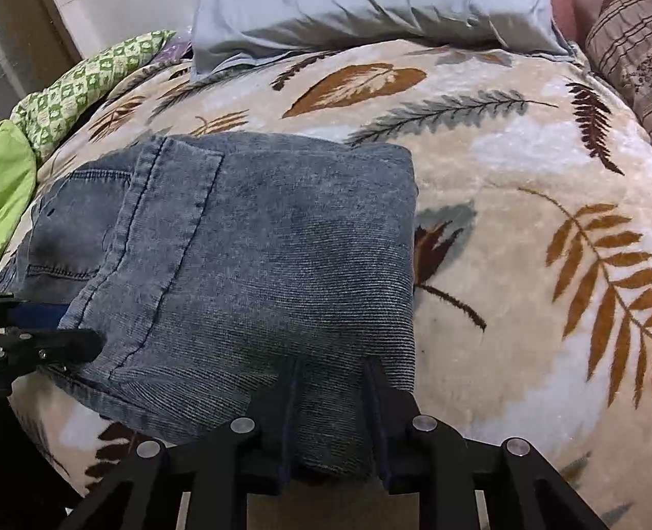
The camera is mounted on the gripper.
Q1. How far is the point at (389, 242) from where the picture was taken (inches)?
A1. 5.7 in

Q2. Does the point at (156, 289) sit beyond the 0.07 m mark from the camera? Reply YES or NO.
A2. YES

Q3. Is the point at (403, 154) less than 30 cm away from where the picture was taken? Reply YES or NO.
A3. YES

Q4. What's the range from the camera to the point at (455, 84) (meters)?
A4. 0.286 m

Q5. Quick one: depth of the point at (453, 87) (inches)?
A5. 11.1 in

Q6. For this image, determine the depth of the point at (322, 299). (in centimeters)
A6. 14.1 cm

